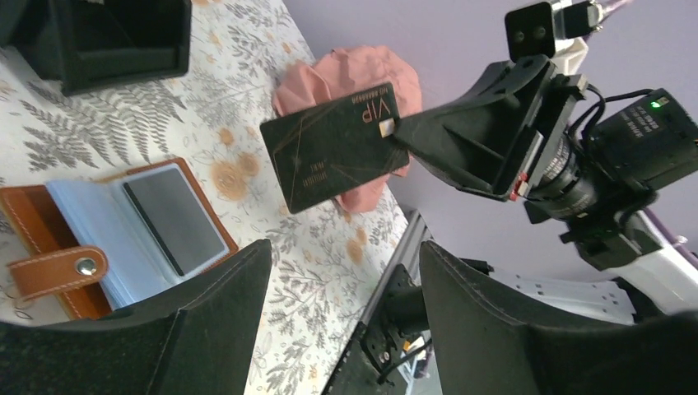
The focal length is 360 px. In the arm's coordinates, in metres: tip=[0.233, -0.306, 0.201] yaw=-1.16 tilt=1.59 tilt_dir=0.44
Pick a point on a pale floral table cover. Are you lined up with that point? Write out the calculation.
Pale floral table cover: pixel (83, 136)
Where the gripper would land if it went straight down: (123, 345)
Offset right in the image: about -0.092 m
Offset up in the image: about 0.130 m
Image right, in the arm's axes = (cos(yaw), sin(yaw)) = (cos(-1.16), sin(-1.16)) = (0.399, -0.917)
Image up, in the arm's axes = (-sin(yaw), cos(yaw)) = (0.917, 0.399)
Move = offset right * image right + offset up * image up = -0.092 * (0.399, -0.917) + 0.130 * (0.917, 0.399) = (0.083, 0.136) m
Goal = tip + move = (0.233, -0.306) + (0.083, 0.136) = (0.316, -0.170) m
Length of the move = sqrt(0.083^2 + 0.136^2) = 0.159 m
Lined up (within 0.02 m)? 0.159 >= 0.02, so no
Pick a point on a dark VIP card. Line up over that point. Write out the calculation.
Dark VIP card: pixel (332, 148)
Where the gripper would land if it went straight down: (123, 345)
Offset right in the image: about 0.001 m
Offset up in the image: about 0.074 m
Image right, in the arm's axes = (cos(yaw), sin(yaw)) = (cos(-1.16), sin(-1.16)) = (0.399, -0.917)
Image up, in the arm's axes = (-sin(yaw), cos(yaw)) = (0.917, 0.399)
Move = offset right * image right + offset up * image up = 0.001 * (0.399, -0.917) + 0.074 * (0.917, 0.399) = (0.068, 0.029) m
Goal = tip + move = (0.233, -0.306) + (0.068, 0.029) = (0.301, -0.277) m
Length of the move = sqrt(0.068^2 + 0.029^2) = 0.074 m
Lined up before moving (within 0.02 m)? 0.074 >= 0.02, so no
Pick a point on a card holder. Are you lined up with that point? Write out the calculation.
Card holder: pixel (66, 267)
Where the gripper would land if it went straight down: (123, 345)
Offset right in the image: about -0.062 m
Offset up in the image: about 0.011 m
Image right, in the arm's axes = (cos(yaw), sin(yaw)) = (cos(-1.16), sin(-1.16)) = (0.399, -0.917)
Image up, in the arm's axes = (-sin(yaw), cos(yaw)) = (0.917, 0.399)
Move = offset right * image right + offset up * image up = -0.062 * (0.399, -0.917) + 0.011 * (0.917, 0.399) = (-0.015, 0.061) m
Goal = tip + move = (0.233, -0.306) + (-0.015, 0.061) = (0.218, -0.245) m
Length of the move = sqrt((-0.015)^2 + 0.061^2) = 0.063 m
Lined up (within 0.02 m)? 0.063 >= 0.02, so no
